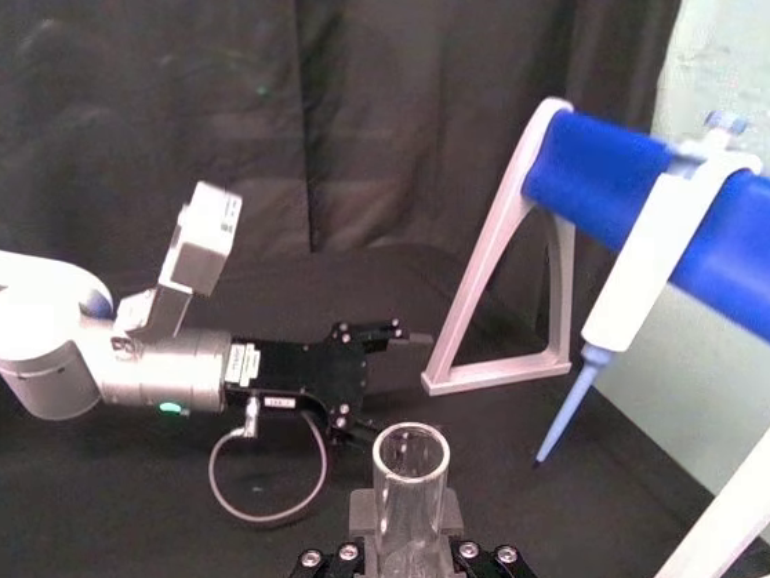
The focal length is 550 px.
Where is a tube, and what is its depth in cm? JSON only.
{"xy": [410, 454], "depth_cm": 14.2}
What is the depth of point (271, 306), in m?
0.68
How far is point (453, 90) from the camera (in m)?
0.74
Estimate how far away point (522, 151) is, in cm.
44.2
